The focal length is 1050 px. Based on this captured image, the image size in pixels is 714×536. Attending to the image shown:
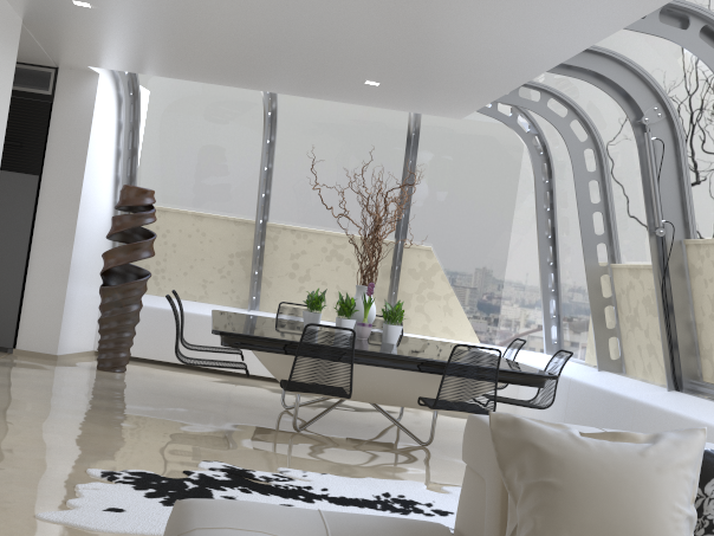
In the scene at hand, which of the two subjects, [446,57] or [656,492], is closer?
[656,492]

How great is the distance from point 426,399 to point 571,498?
4.83 m

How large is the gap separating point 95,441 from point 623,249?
16.8 feet

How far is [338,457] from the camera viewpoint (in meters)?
7.27

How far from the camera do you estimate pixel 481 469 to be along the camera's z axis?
3201mm

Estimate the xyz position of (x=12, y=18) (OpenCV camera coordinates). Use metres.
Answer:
(-2.63, -1.91, 8.32)

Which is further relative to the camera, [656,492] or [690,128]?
[690,128]

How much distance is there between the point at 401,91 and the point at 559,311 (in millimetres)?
3628

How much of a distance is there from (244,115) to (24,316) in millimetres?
3085

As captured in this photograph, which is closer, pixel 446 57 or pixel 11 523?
pixel 11 523

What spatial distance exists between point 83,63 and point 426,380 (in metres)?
4.90

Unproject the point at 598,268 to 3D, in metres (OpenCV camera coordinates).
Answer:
(2.26, 0.00, 9.66)

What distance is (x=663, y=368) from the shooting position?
28.8 ft

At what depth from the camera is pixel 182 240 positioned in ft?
39.1

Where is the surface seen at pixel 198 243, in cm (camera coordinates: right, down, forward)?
(-177, -28, 1191)

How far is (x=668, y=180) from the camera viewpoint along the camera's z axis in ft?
26.4

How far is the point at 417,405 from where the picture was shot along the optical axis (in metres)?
8.05

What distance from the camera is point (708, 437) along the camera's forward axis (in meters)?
6.87

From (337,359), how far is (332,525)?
412 cm

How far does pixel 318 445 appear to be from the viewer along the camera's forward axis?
302 inches

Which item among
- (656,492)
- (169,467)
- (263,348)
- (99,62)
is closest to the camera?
(656,492)

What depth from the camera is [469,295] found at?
1168 cm

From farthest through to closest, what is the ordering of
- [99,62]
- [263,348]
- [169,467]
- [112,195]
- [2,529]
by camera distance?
1. [112,195]
2. [99,62]
3. [263,348]
4. [169,467]
5. [2,529]
